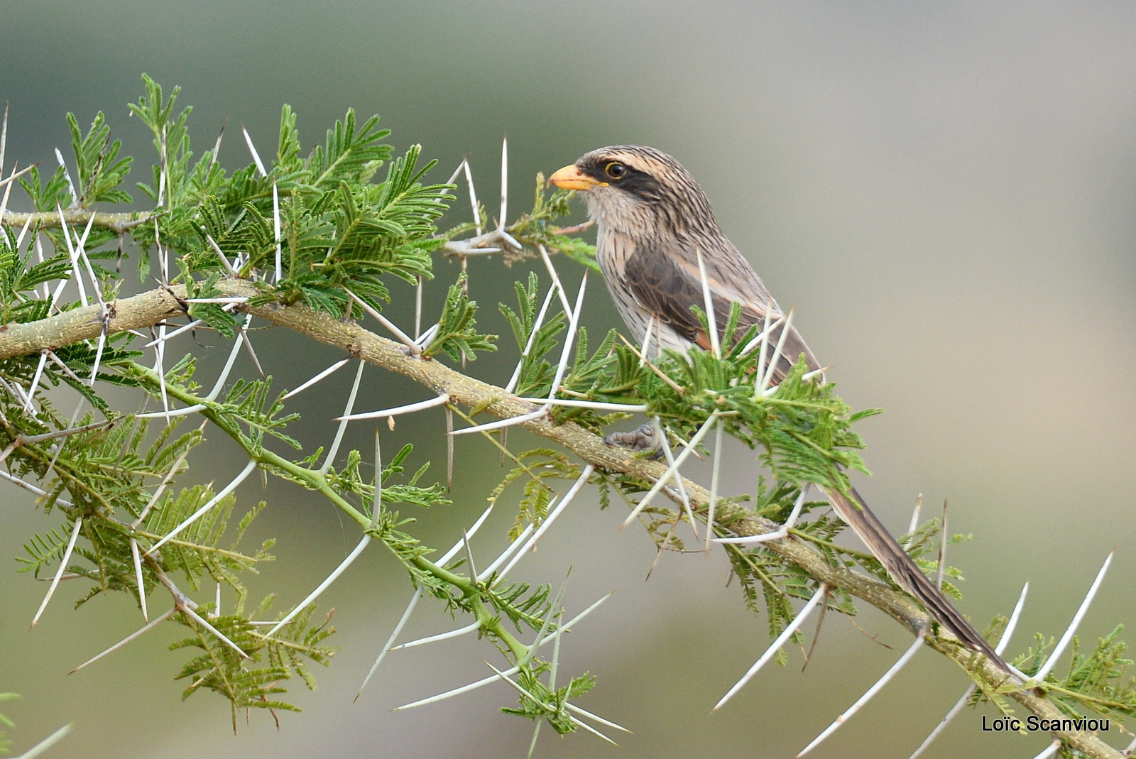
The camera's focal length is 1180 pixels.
physical length of the bird ... 10 in
the bird depth estimate ... 18 in
